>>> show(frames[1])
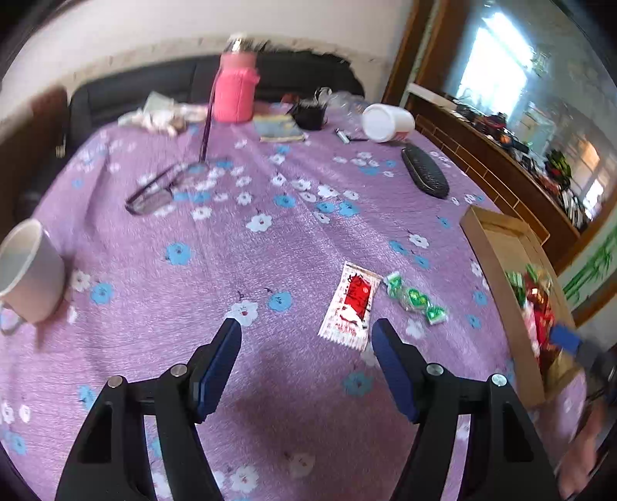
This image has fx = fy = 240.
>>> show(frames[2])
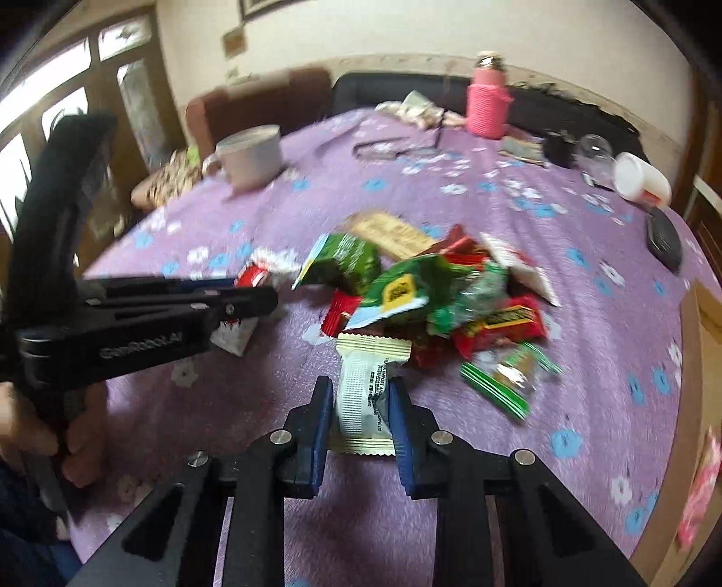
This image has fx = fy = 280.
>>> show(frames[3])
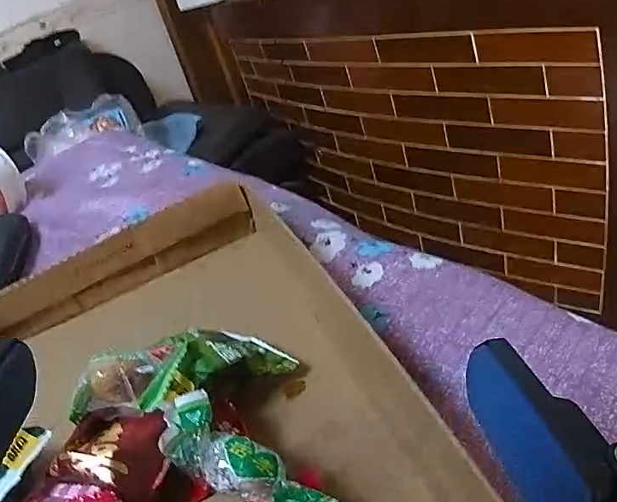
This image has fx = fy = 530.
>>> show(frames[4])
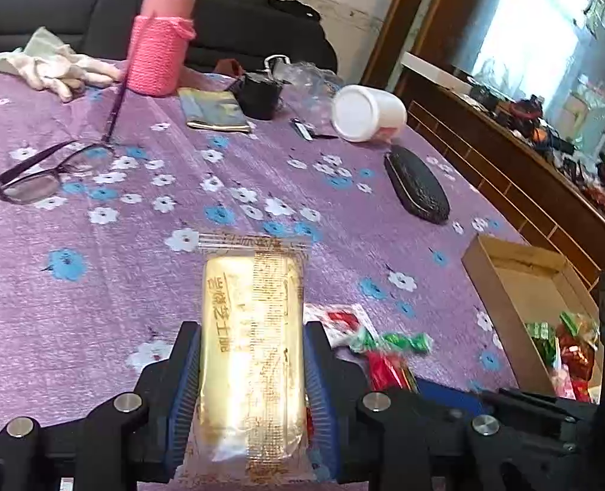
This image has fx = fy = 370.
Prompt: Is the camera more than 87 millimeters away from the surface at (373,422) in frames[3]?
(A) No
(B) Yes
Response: B

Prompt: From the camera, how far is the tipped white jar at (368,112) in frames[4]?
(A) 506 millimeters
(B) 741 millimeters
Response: A

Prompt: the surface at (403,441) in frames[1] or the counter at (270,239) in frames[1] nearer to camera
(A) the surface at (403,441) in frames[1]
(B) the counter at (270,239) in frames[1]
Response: A

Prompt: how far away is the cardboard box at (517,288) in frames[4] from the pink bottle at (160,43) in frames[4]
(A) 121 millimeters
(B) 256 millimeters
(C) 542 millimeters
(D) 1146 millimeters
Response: C

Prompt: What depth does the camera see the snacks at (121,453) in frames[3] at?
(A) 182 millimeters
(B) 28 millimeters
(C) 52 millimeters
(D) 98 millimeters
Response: A

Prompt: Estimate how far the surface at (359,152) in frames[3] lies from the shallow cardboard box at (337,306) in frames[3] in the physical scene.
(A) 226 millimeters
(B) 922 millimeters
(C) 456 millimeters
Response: B

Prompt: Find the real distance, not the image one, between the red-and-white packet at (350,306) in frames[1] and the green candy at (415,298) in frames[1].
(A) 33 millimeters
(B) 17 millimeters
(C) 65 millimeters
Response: C

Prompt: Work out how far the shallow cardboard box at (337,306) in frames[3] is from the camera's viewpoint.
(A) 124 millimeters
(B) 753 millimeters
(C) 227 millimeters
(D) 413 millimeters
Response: C

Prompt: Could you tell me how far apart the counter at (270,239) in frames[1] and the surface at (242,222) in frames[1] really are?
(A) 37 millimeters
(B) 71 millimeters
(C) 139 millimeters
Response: A

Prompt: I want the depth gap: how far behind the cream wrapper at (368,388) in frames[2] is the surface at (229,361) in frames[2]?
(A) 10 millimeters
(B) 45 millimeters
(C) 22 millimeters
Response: B

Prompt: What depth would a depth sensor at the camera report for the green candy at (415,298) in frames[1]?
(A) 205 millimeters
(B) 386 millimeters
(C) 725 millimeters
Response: A

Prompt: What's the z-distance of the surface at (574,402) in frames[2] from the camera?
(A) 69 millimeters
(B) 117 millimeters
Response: B

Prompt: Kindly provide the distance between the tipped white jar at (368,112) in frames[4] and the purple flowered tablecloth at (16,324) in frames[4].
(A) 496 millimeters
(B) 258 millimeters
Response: A

